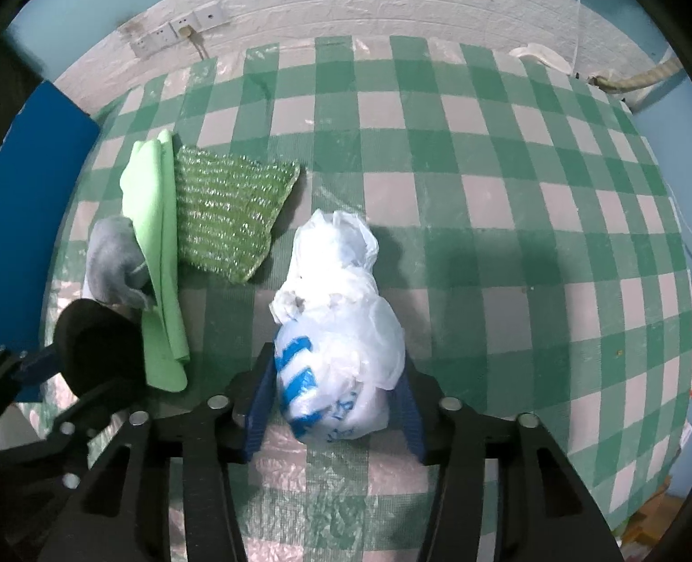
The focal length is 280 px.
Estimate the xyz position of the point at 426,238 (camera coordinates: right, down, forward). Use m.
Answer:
(0.044, -0.023, 0.143)

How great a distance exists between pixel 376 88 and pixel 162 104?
190mm

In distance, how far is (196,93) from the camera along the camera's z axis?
17.0cm

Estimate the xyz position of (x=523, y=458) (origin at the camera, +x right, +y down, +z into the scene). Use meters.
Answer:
(0.048, 0.046, 0.050)

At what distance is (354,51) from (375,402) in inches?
9.20

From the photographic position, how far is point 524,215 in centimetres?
14.1

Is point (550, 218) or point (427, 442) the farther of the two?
point (550, 218)

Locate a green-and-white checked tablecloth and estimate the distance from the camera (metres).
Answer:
[500, 216], 0.142 metres

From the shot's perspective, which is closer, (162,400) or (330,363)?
(330,363)

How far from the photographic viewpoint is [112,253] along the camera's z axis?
0.331 feet

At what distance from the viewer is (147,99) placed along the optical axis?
0.171m

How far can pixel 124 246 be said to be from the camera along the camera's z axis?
105 mm

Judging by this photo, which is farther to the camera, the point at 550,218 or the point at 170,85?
the point at 170,85

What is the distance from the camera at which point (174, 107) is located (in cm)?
17.0

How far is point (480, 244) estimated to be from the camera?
0.140 m

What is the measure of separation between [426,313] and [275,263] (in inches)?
3.26

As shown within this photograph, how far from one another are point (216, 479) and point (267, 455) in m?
0.083

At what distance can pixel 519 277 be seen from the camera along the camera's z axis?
0.134 meters
